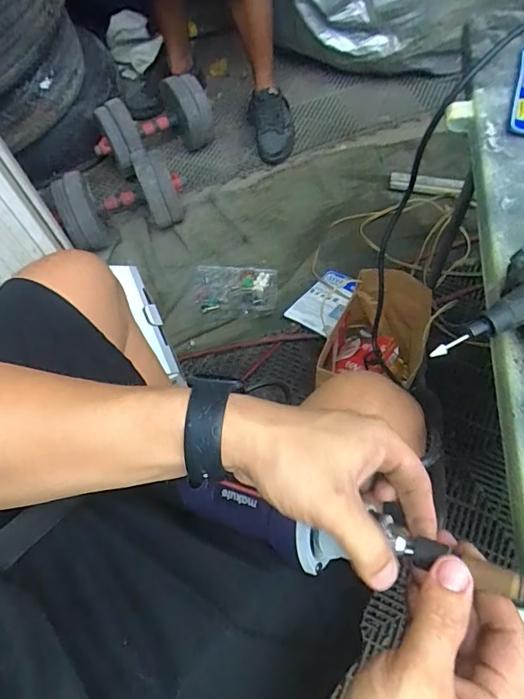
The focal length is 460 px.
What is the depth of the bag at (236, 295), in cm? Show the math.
Edges: (194, 289), (277, 294)
Actual size ≈ 19.9 cm
Size in pixels = √((277 - 194)² + (294 - 289)²) = 83 px
Depth = focal length × actual size / size in pixels = 460 × 19.9 / 83 = 110.3 cm
